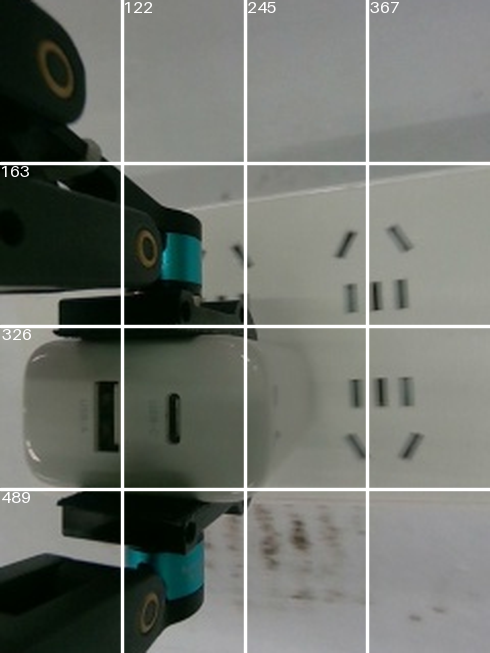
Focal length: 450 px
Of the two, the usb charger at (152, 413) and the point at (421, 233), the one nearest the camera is the usb charger at (152, 413).
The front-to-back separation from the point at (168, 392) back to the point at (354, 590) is 6.1 centimeters.
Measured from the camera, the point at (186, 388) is 8.0 centimeters away.
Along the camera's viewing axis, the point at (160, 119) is 16.4 centimeters out.
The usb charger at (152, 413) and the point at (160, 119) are 12.3 centimeters apart.
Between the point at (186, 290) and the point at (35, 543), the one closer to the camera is the point at (186, 290).
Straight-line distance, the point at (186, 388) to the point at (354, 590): 10.9 centimeters.
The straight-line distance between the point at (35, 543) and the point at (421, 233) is 18.0 centimeters.
